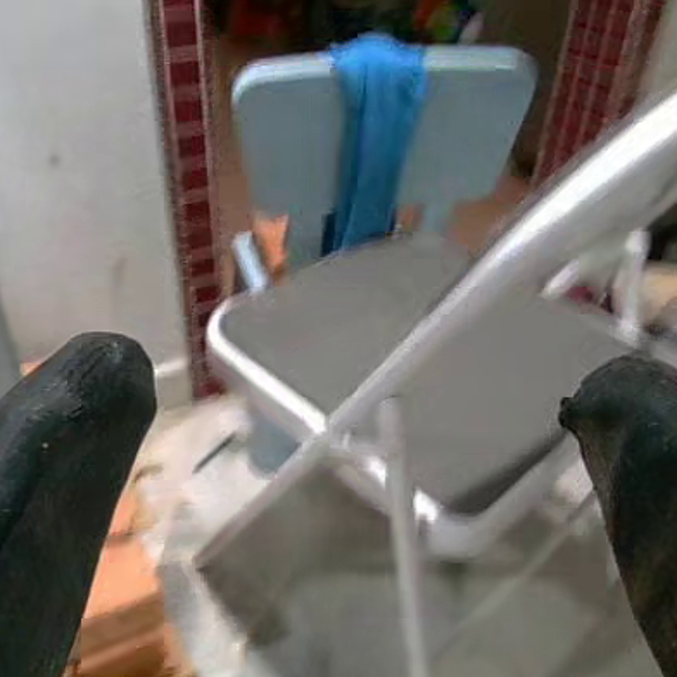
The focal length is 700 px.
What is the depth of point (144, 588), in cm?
76.4
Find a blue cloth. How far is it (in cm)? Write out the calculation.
Pixel: (375, 101)
Endpoints: (371, 240), (377, 33)
Span in the image = √((377 − 371)² + (240 − 33)²) = 207 px
Real span ≈ 24.8 cm
Distance = focal length × real span / span in the image = 700 × 24.8 / 207 = 83.9 cm
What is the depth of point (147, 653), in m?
0.802
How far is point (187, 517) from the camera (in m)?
1.081
